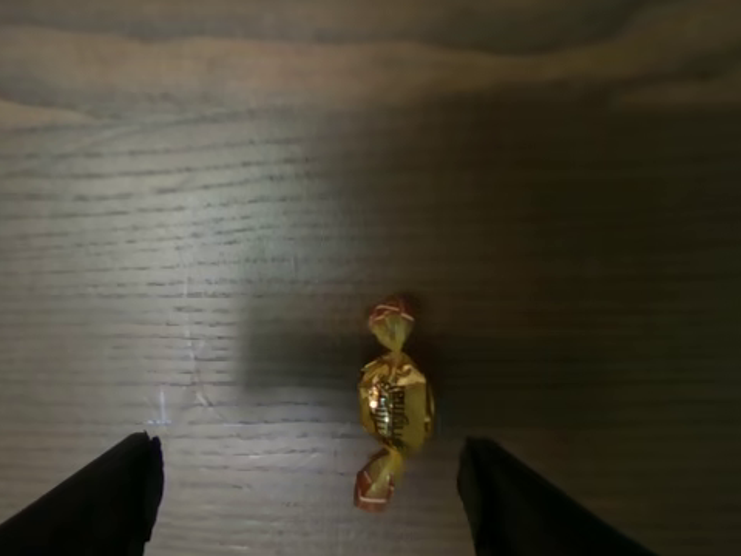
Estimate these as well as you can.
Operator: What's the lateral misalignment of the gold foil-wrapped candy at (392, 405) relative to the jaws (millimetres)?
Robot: Right by 19 millimetres
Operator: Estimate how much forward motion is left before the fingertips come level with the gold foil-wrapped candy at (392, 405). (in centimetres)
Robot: 2.6 centimetres
